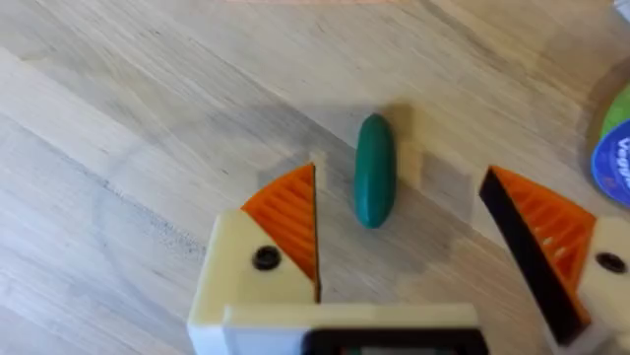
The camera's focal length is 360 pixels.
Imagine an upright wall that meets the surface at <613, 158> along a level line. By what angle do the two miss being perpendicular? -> Around 85 deg
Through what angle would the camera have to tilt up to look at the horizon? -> Around 85 deg
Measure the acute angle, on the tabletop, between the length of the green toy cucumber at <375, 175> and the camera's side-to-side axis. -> Around 90 deg
